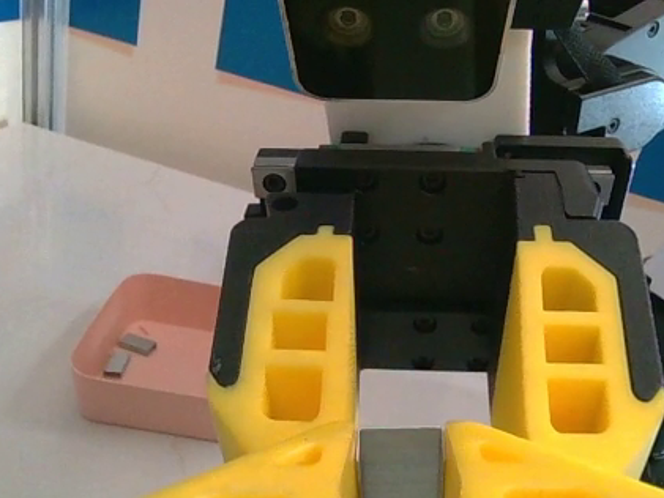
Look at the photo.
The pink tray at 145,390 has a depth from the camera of 41 centimetres.
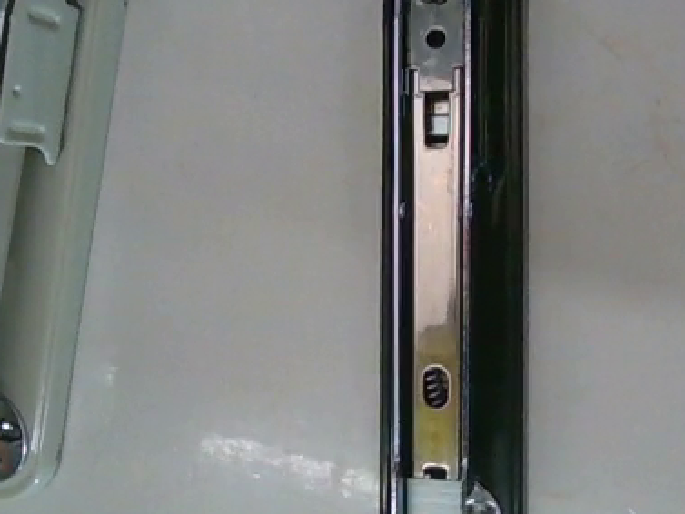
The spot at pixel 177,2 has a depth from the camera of 19 centimetres.
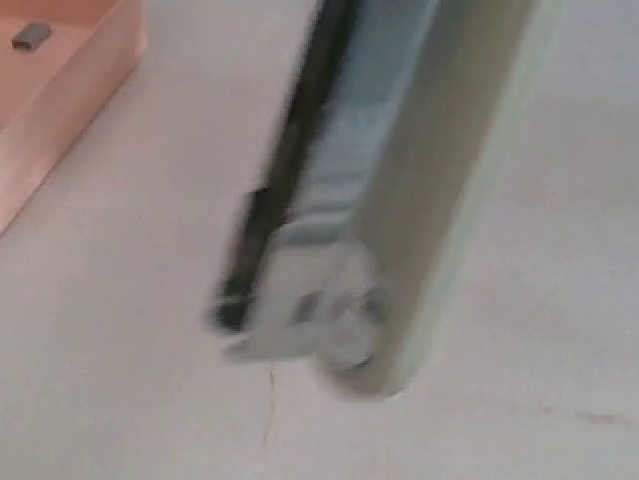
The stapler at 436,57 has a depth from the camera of 14 centimetres.
